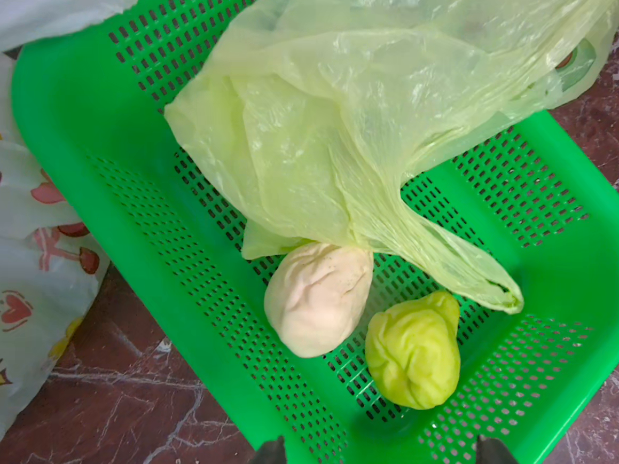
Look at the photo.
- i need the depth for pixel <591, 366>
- The camera is 184 mm from pixel <591, 366>.
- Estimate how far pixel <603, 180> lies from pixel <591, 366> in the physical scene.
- Around 118 mm, point to point.
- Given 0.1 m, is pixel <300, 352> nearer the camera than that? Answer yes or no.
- no
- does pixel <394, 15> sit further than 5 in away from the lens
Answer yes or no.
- yes
